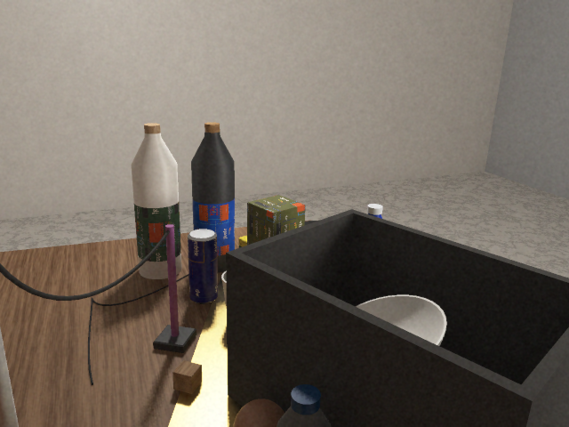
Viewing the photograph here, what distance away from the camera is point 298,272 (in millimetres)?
730

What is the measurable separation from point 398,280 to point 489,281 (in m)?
0.144

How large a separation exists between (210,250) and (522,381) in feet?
1.777

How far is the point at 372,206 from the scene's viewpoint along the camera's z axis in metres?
0.978

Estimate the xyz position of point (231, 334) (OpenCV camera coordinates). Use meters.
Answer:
(-0.070, 0.161, 0.667)

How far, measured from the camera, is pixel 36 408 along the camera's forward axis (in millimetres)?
679

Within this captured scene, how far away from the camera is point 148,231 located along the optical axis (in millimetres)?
1002

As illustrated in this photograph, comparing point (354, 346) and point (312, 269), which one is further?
point (312, 269)

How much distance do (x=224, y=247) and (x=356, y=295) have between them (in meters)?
0.347

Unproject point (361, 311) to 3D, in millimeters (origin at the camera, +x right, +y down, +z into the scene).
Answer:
(78, 100, 506)

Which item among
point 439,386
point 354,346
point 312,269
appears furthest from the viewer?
point 312,269

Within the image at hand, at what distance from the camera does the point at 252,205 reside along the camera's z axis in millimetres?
870

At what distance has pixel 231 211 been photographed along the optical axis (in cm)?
105.0

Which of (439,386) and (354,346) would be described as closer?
(439,386)

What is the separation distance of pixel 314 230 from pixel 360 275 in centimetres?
13.5

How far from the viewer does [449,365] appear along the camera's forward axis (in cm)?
43.2

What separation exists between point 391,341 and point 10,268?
90.2cm

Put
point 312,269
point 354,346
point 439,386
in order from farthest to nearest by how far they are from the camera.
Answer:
point 312,269 > point 354,346 > point 439,386

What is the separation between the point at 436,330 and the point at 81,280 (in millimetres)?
722

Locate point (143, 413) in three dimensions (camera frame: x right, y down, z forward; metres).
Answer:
(-0.188, 0.267, 0.675)

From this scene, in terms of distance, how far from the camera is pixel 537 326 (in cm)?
61.8

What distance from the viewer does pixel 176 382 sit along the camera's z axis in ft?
2.336
